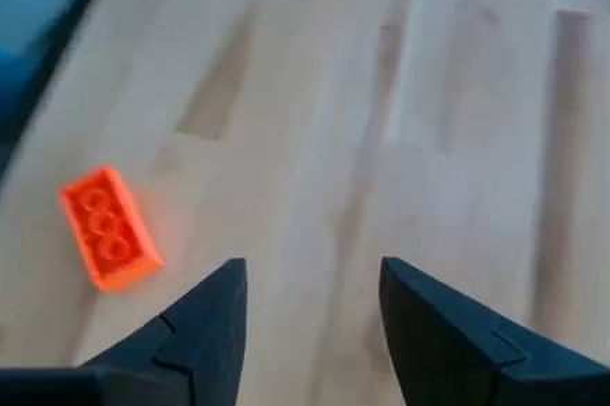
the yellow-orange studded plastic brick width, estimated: 3.6 centimeters
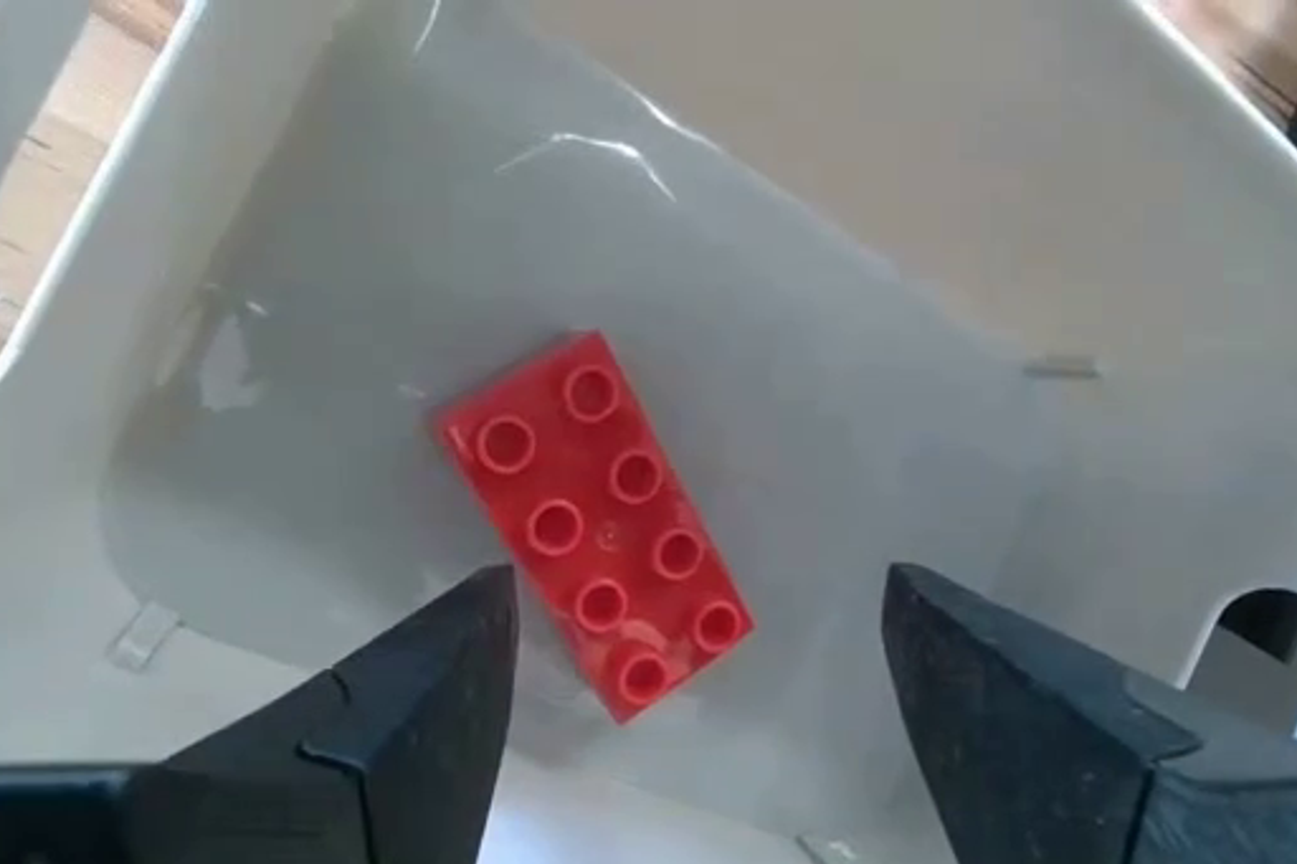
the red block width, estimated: 3.1 centimeters
